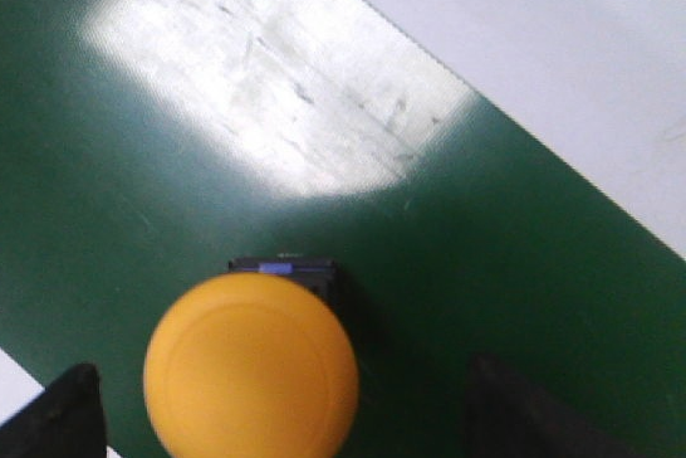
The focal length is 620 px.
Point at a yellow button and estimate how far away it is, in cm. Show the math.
Pixel: (251, 379)
Endpoints: (145, 383), (357, 383)
Size in the image = 357 − 145 = 212 px
Actual size ≈ 3.5 cm
Distance = focal length × actual size ÷ size in the image = 620 × 3.5 ÷ 212 = 10.2 cm
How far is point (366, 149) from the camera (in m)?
0.178
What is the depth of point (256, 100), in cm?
18.1
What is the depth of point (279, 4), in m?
0.179
